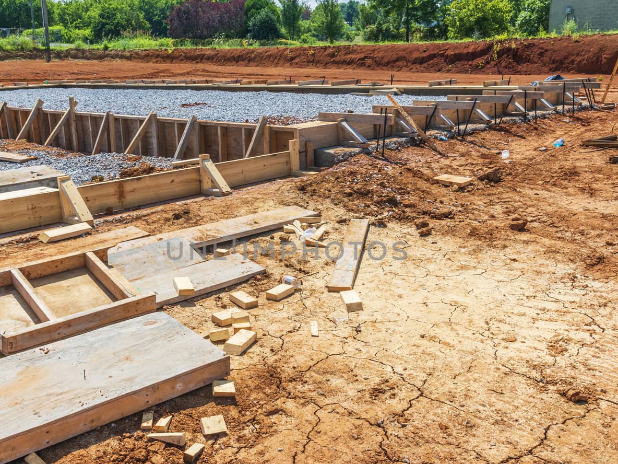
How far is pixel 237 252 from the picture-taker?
6.26m

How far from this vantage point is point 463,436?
3296 mm

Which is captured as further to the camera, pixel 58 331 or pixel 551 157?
pixel 551 157

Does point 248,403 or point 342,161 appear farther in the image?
point 342,161

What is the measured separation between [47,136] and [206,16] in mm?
49189

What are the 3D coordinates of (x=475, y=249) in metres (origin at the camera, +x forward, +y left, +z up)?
(6.42, -1.89, -0.20)

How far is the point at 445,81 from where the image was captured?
1896 cm

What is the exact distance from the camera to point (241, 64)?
4214cm

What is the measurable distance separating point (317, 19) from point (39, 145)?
1581 inches

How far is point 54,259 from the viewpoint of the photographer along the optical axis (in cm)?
497

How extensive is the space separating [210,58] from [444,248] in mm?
41140

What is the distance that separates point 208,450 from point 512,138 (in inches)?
411

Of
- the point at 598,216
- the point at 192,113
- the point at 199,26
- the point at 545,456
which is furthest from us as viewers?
the point at 199,26

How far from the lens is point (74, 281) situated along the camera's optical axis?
4959 millimetres

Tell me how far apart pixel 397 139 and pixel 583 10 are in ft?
118

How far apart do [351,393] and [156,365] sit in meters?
1.31

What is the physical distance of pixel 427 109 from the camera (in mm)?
11132

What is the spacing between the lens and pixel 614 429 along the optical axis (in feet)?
11.0

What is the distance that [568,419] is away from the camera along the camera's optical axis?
3.44m

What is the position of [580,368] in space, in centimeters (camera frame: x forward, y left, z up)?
(399, -191, -96)

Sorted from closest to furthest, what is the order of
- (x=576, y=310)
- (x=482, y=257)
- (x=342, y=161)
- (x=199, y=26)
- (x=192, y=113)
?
(x=576, y=310)
(x=482, y=257)
(x=342, y=161)
(x=192, y=113)
(x=199, y=26)

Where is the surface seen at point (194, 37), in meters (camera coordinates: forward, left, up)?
(60.75, 12.49, 21.13)

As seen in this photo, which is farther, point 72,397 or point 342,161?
point 342,161
